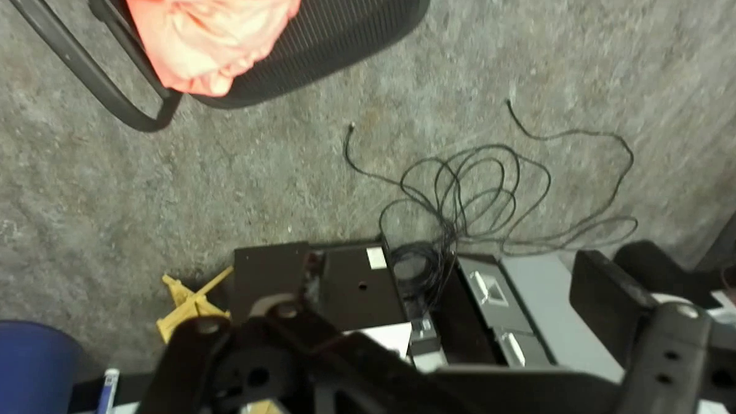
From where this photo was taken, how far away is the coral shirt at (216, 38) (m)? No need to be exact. Looks like 0.70 m.
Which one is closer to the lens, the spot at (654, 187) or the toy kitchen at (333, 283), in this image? The toy kitchen at (333, 283) is closest.
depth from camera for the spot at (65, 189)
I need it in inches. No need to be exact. 59 in, roughly.
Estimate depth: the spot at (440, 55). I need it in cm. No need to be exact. Around 139 cm.
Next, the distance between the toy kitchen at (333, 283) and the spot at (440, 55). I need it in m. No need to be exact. roughly 0.87 m
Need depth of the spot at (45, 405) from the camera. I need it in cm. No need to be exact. 177 cm, roughly.
